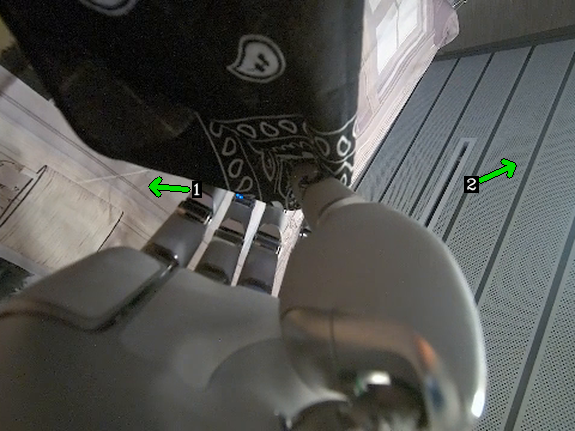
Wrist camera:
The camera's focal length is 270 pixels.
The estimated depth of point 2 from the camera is 1.32m.
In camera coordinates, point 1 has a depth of 0.41m.
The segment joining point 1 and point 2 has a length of 1.60m.
